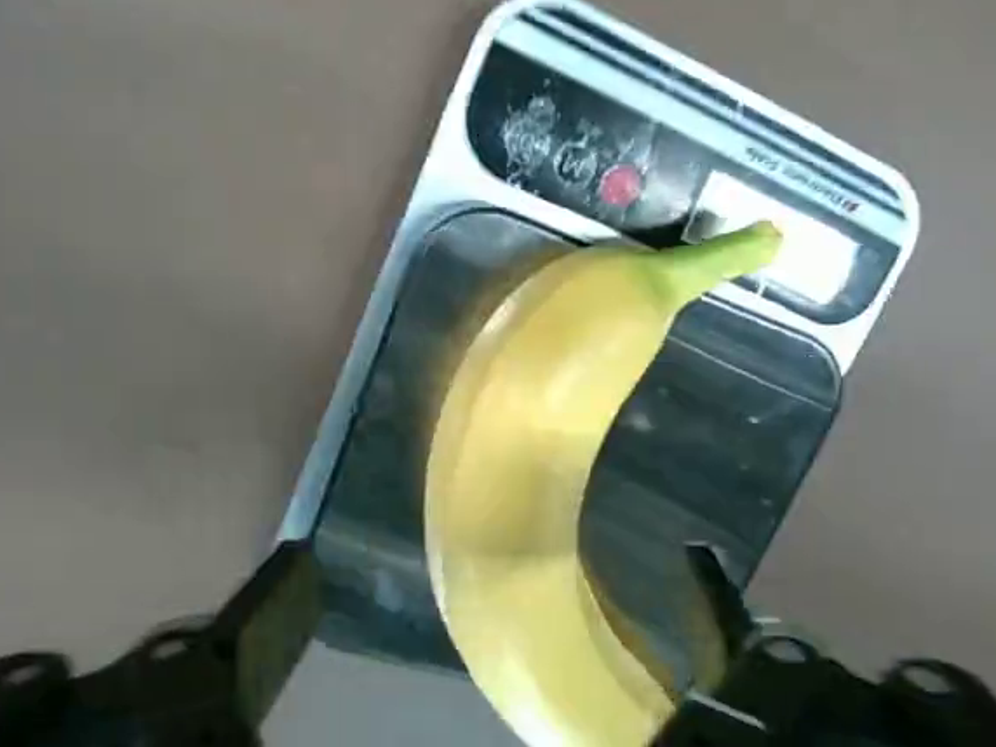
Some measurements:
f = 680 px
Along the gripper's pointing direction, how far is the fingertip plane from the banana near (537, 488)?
0.6 inches
